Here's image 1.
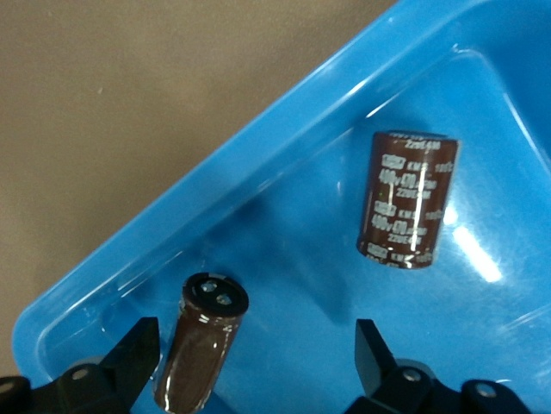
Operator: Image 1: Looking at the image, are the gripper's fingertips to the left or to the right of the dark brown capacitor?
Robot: left
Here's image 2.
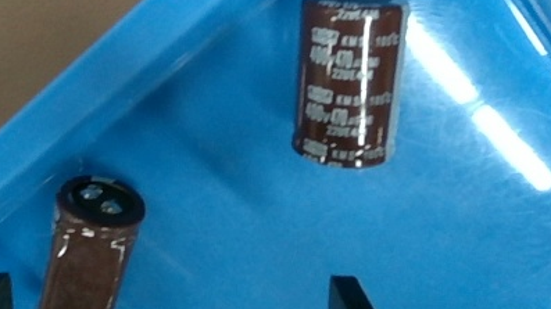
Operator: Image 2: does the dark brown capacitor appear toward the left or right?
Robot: left
